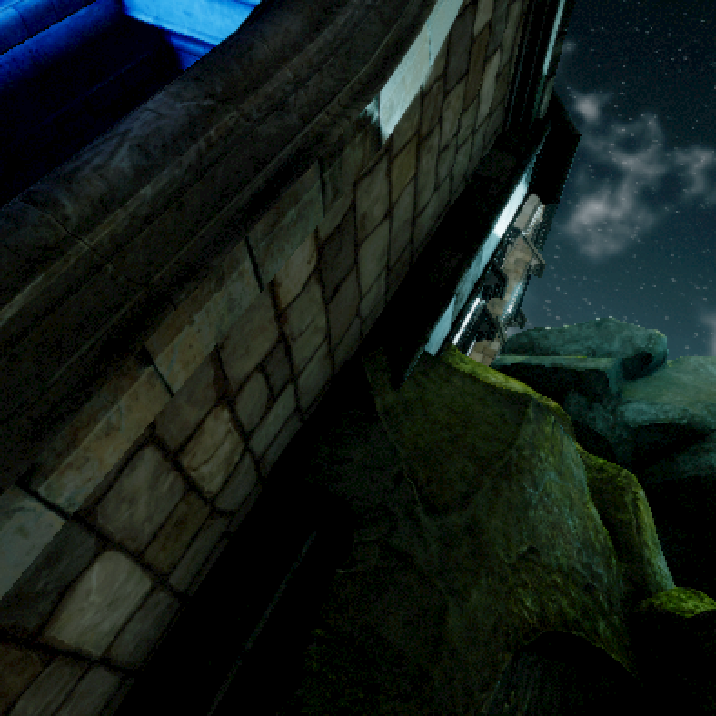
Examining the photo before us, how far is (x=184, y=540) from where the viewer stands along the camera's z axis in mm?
2586

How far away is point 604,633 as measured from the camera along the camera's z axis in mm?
3208

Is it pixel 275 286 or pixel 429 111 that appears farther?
pixel 429 111

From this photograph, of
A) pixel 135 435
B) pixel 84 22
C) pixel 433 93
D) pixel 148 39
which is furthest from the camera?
pixel 148 39

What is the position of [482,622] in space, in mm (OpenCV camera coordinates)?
(560, 1152, 2627)

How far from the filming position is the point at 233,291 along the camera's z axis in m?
1.91

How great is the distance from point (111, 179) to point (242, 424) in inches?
50.6

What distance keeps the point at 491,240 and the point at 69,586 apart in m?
3.62

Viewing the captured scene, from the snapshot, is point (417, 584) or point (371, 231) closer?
point (417, 584)

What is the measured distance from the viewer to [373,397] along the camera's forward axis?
334 centimetres

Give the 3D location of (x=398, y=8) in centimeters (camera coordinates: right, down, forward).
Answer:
(17, -140, 220)

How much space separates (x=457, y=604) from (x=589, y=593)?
3.98 feet

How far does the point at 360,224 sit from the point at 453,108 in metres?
1.11

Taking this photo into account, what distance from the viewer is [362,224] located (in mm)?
2885

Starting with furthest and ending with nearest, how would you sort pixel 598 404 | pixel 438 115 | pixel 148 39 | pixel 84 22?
pixel 598 404
pixel 148 39
pixel 84 22
pixel 438 115

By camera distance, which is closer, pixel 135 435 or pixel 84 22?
pixel 135 435

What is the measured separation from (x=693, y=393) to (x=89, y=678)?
13.9 m

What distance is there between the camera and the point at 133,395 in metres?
1.69

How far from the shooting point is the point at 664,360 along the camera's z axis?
14127 millimetres

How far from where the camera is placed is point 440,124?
10.8 feet

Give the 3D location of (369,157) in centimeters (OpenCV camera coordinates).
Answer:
(6, -85, 239)

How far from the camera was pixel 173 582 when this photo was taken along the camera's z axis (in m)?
2.69

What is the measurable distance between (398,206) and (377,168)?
0.52 meters
